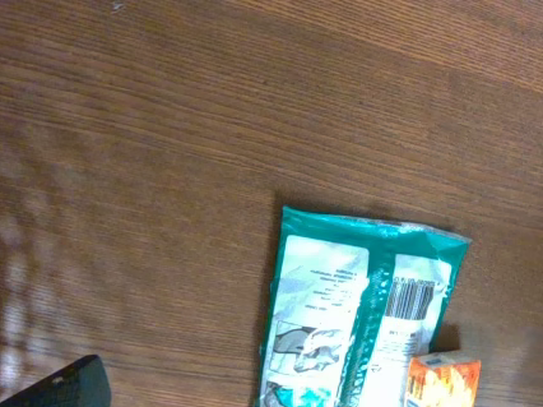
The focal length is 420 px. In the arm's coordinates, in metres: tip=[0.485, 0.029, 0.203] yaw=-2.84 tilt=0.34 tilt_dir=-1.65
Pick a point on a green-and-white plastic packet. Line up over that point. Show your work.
Green-and-white plastic packet: at (365, 276)
Spot straight below the gripper: (283, 239)
Gap right in the picture ≈ 0.057 m
Gap up in the picture ≈ -0.027 m
Picture right, in the arm's axes = (cos(yaw), sin(yaw)) = (cos(-2.84), sin(-2.84)) = (-0.955, -0.297)
Picture up, in the arm's axes = (-sin(yaw), cos(yaw)) = (0.297, -0.955)
Move = gap right × picture right + gap up × picture up = 0.057 × (-0.955, -0.297) + (-0.027) × (0.297, -0.955) = (-0.062, 0.009) m
New position = tip + move = (0.485, 0.029) + (-0.062, 0.009) = (0.423, 0.038) m
Length of the move = √((-0.062)² + 0.009²) = 0.063 m
Already lined up (within 0.02 m)? 0.063 ≥ 0.02, so no
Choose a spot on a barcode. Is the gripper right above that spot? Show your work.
Barcode: at (413, 292)
Spot straight below the gripper: (283, 239)
Gap right in the picture ≈ 0.096 m
Gap up in the picture ≈ -0.041 m
Picture right, in the arm's axes = (cos(yaw), sin(yaw)) = (cos(-2.84), sin(-2.84)) = (-0.955, -0.297)
Picture up, in the arm's axes = (-sin(yaw), cos(yaw)) = (0.297, -0.955)
Move = gap right × picture right + gap up × picture up = 0.096 × (-0.955, -0.297) + (-0.041) × (0.297, -0.955) = (-0.104, 0.011) m
New position = tip + move = (0.485, 0.029) + (-0.104, 0.011) = (0.381, 0.040) m
Length of the move = √((-0.104)² + 0.011²) = 0.105 m
Lined up (within 0.02 m)? 0.105 ≥ 0.02, so no
